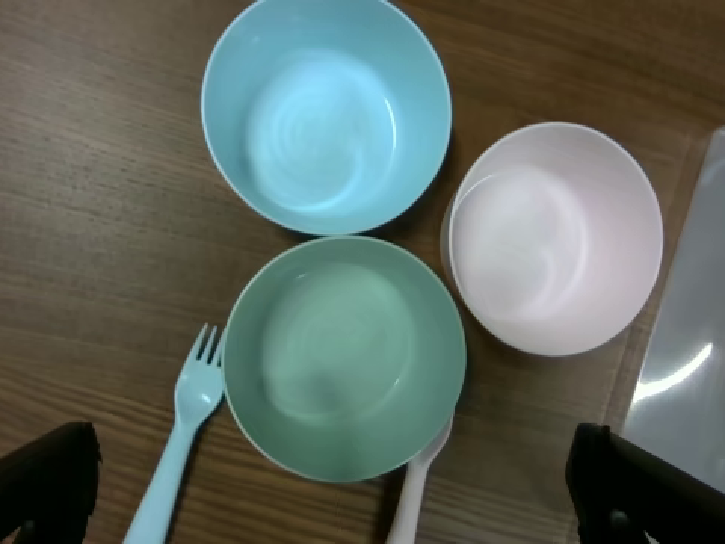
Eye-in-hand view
More than 60 centimetres between the camera and the spot at pixel <53, 105>?
A) Yes
B) No

B

More than 38 centimetres between the camera and the spot at pixel <206, 280>?
A) Yes
B) No

B

More than 12 centimetres between the camera and the spot at pixel <381, 445>?
A) No
B) Yes

B

